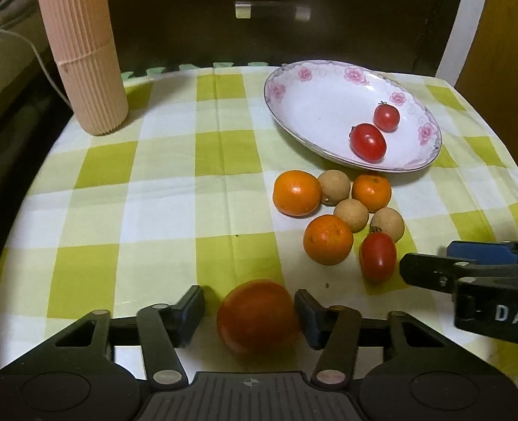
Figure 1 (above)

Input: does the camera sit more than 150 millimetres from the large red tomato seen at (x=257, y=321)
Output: no
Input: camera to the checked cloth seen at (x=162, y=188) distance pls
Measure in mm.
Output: 204
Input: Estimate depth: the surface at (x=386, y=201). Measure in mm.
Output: 196
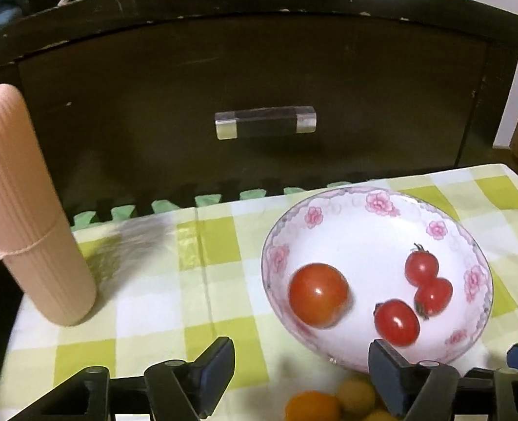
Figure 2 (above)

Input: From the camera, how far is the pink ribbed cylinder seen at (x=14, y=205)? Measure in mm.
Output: 180
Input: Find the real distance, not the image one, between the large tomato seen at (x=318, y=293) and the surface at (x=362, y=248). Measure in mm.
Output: 80
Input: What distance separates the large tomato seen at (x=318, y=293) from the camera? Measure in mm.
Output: 239
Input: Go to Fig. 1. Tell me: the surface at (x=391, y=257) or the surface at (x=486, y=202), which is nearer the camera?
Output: surface at (x=391, y=257)
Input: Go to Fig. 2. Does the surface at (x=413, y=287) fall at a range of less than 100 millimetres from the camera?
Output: no
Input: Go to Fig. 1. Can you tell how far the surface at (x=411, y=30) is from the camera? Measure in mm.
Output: 283
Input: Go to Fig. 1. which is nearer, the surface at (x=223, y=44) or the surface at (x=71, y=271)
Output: surface at (x=71, y=271)
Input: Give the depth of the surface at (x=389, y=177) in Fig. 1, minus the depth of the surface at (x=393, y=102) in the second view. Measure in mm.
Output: -98
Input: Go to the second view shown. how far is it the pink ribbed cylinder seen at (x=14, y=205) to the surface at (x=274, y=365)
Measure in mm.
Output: 197
